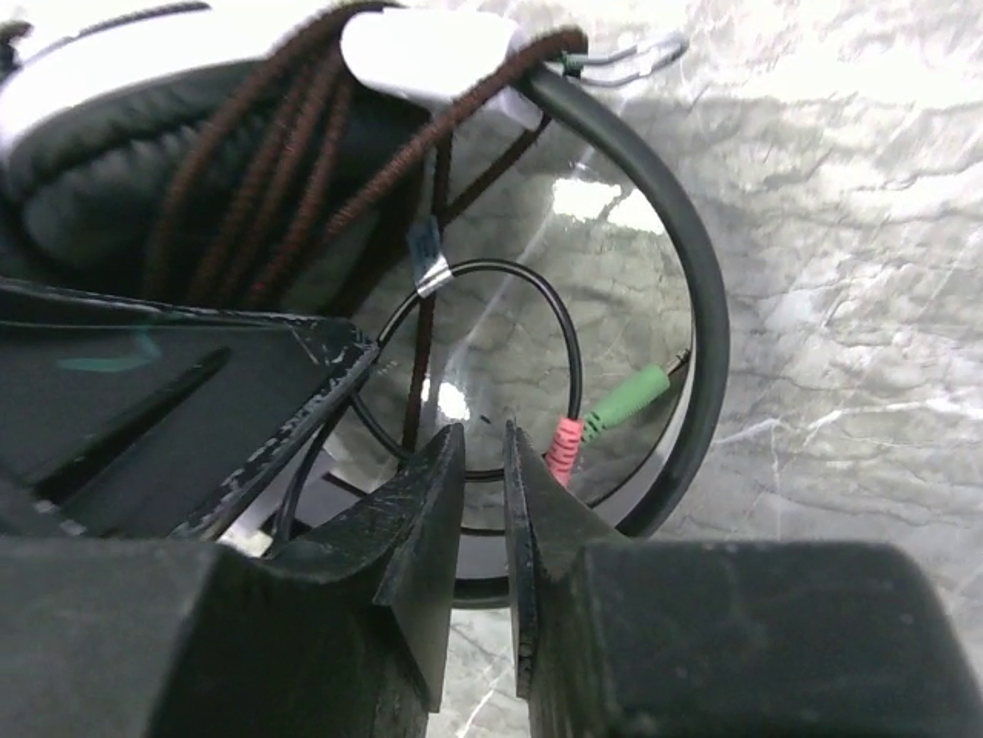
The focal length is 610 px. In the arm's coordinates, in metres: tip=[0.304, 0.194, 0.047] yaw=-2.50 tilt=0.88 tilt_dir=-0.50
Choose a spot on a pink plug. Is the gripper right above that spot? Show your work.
Pink plug: at (564, 446)
Where the gripper would land: (545, 415)
Offset right in the image ≈ 0.016 m
Offset up in the image ≈ -0.004 m
Image right, in the arm's axes = (cos(yaw), sin(yaw)) = (cos(-2.50), sin(-2.50)) = (-0.801, -0.598)
Image up, in the arm's axes = (-sin(yaw), cos(yaw)) = (0.598, -0.801)
Move = offset right * image right + offset up * image up = 0.016 * (-0.801, -0.598) + (-0.004) * (0.598, -0.801) = (-0.015, -0.006) m
Goal = tip + move = (0.304, 0.194) + (-0.015, -0.006) = (0.289, 0.188) m
Distance to move = sqrt((-0.015)^2 + (-0.006)^2) = 0.016 m
Lined up (within 0.02 m)? 0.016 < 0.02, so yes
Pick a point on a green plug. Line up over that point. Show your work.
Green plug: at (647, 385)
Where the gripper would land: (545, 415)
Offset right in the image ≈ 0.032 m
Offset up in the image ≈ 0.011 m
Image right, in the arm's axes = (cos(yaw), sin(yaw)) = (cos(-2.50), sin(-2.50)) = (-0.801, -0.598)
Image up, in the arm's axes = (-sin(yaw), cos(yaw)) = (0.598, -0.801)
Move = offset right * image right + offset up * image up = 0.032 * (-0.801, -0.598) + 0.011 * (0.598, -0.801) = (-0.019, -0.028) m
Goal = tip + move = (0.304, 0.194) + (-0.019, -0.028) = (0.285, 0.166) m
Distance to move = sqrt((-0.019)^2 + (-0.028)^2) = 0.034 m
Already lined up (within 0.02 m)? 0.034 >= 0.02, so no
